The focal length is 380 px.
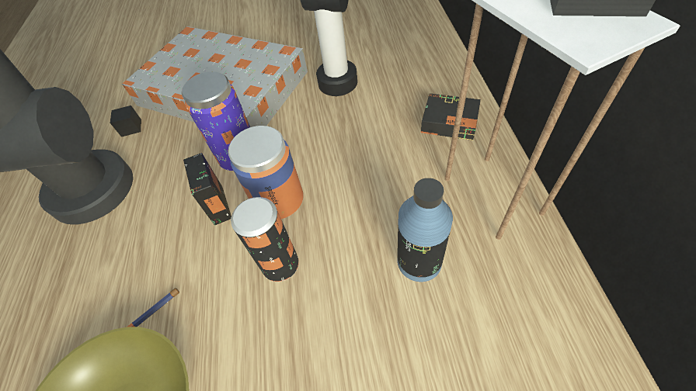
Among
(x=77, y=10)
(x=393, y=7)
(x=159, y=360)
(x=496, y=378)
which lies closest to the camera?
(x=496, y=378)

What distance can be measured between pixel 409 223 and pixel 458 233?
0.522 feet

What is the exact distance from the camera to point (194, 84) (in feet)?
1.806

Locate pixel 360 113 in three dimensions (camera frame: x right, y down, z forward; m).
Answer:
(0.024, -0.151, 0.704)

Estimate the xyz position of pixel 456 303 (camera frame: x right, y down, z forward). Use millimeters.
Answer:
(137, 137, 486)

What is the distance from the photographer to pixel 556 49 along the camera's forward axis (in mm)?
306

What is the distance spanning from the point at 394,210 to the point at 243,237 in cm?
24.0

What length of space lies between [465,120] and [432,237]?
294 millimetres

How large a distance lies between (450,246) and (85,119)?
567 mm

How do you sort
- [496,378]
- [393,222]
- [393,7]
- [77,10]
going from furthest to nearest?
[77,10]
[393,7]
[393,222]
[496,378]

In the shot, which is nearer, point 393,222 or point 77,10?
point 393,222

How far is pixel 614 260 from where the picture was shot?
2.032ft

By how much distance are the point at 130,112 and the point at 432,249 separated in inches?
24.03

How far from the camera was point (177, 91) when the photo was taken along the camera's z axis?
2.309ft

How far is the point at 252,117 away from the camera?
0.662 metres

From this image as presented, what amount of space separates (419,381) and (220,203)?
35.5 centimetres

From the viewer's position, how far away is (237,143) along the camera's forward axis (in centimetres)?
50.7

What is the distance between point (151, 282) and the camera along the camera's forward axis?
0.544 meters

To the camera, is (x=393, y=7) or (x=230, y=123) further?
(x=393, y=7)

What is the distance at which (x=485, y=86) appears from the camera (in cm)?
71.5

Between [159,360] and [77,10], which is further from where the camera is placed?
[77,10]

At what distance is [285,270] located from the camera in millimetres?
503

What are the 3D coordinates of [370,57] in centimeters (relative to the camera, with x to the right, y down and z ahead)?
(4.8, -29.0, 80.0)
